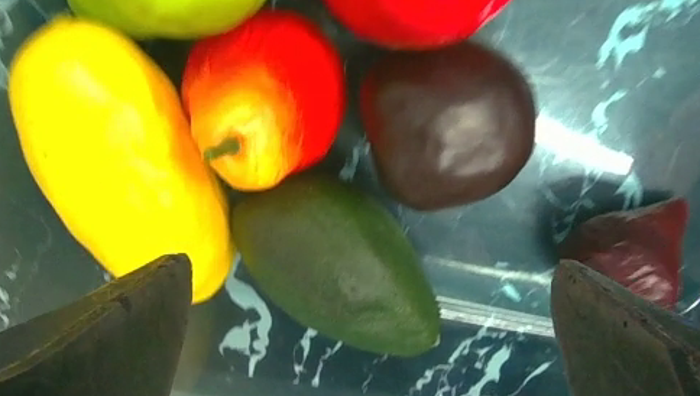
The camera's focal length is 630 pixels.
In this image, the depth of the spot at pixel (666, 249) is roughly 24.6 cm.
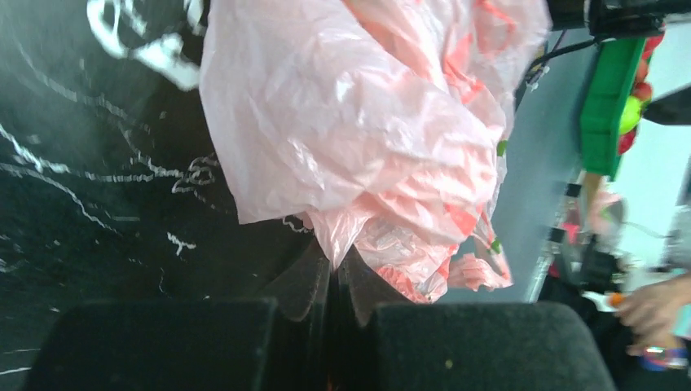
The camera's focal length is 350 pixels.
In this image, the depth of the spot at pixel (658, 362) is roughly 78.0 cm.
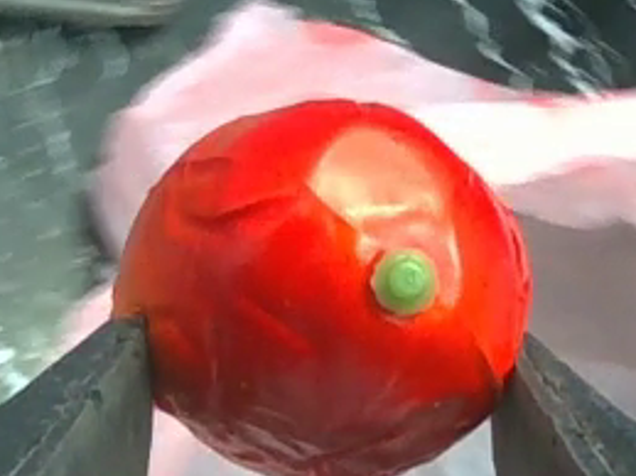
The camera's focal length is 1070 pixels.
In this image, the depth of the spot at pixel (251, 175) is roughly 12.7 cm.
